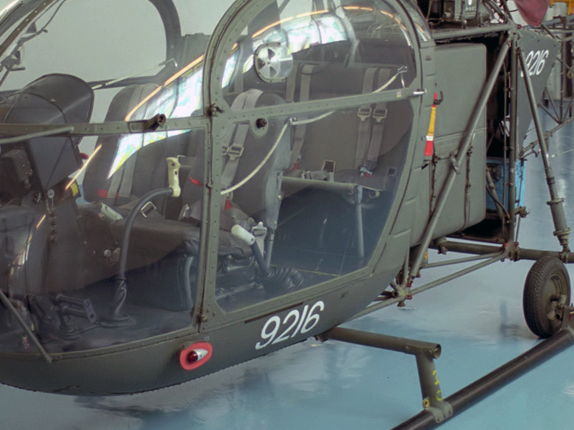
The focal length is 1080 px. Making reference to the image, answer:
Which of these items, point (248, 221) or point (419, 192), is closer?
point (248, 221)

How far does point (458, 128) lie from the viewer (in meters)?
4.14

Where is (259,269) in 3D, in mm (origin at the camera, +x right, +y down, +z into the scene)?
(-85, 162, 3271)

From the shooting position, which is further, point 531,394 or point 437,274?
point 437,274

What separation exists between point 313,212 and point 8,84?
1.09 meters

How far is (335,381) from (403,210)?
0.81m

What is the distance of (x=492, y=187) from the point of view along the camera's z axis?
454 centimetres

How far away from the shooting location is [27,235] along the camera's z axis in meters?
2.84

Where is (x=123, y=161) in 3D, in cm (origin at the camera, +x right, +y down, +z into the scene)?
(-45, -15, 296)

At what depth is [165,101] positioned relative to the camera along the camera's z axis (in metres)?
2.97

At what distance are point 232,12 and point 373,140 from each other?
84cm

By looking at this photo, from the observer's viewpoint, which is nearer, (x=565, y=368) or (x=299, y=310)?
(x=299, y=310)

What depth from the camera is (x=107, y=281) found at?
2976 millimetres

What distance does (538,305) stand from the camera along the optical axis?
445 centimetres

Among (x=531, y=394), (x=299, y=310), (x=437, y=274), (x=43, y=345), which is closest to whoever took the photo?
(x=43, y=345)

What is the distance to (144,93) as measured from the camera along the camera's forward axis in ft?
9.80

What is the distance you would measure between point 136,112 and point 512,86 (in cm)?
205

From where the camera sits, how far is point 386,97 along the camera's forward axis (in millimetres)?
3530

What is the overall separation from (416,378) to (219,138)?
1.63 m

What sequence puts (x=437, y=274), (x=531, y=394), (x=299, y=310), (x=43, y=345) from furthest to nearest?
(x=437, y=274), (x=531, y=394), (x=299, y=310), (x=43, y=345)

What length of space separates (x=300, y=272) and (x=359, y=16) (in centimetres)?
89

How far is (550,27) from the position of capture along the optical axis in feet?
15.7

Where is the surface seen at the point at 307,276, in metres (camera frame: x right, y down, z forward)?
(0.06, 0.19, 3.44)
